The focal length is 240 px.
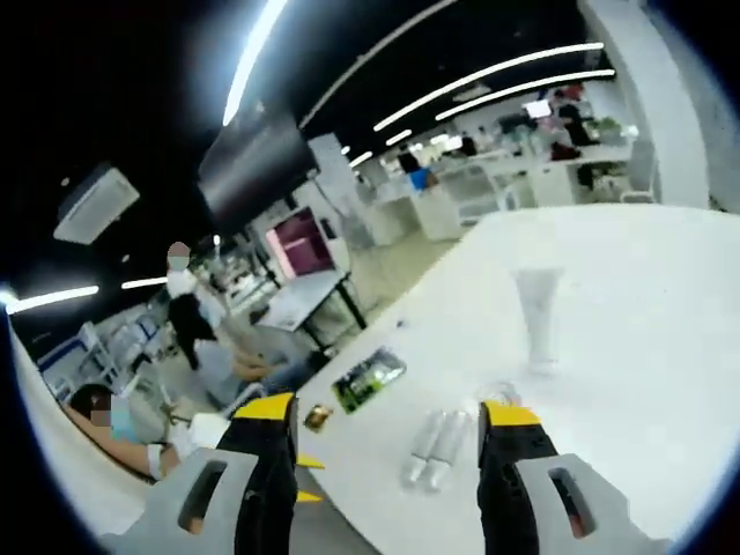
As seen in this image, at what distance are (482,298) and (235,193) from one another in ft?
2.71

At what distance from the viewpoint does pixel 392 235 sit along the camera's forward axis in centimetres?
378.5

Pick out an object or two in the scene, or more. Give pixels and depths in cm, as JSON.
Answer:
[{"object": "leaflet", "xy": [368, 379], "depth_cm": 48.5}, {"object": "white tube", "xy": [538, 315], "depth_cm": 26.7}]

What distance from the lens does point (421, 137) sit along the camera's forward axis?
428.2 centimetres

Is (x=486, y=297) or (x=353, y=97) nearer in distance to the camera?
(x=486, y=297)

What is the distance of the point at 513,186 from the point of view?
171.3 centimetres

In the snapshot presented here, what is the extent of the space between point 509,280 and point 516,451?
575mm

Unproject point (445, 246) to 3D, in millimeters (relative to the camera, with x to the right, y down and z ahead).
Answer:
(723, -501, 2859)

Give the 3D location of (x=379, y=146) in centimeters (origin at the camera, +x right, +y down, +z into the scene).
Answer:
(-11.9, -293.9, 445.3)

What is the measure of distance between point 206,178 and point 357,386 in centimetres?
93.7

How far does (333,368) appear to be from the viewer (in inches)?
22.70

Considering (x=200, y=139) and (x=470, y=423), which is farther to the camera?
(x=200, y=139)

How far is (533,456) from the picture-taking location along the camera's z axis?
5.7 centimetres

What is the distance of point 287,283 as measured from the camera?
911mm

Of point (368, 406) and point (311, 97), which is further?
point (311, 97)

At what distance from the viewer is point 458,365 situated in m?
0.42

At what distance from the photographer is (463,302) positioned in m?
0.58

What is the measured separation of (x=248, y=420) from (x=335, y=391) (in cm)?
45.3
